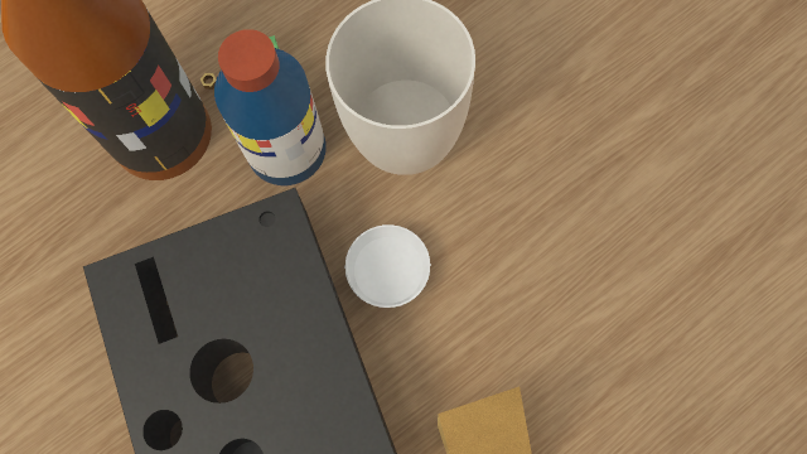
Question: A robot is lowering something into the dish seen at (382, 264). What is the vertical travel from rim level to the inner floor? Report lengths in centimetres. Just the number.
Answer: 1.0

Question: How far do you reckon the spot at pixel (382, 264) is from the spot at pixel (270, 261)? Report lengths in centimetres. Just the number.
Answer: 7.8

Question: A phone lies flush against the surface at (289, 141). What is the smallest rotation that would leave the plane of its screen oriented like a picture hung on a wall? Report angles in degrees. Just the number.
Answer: 0

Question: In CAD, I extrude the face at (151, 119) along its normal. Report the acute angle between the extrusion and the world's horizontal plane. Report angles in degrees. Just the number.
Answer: 0

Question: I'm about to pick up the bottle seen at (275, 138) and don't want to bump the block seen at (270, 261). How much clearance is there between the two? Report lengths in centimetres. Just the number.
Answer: 2.2

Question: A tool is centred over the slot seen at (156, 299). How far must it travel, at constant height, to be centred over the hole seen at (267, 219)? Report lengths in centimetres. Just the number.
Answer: 7.8

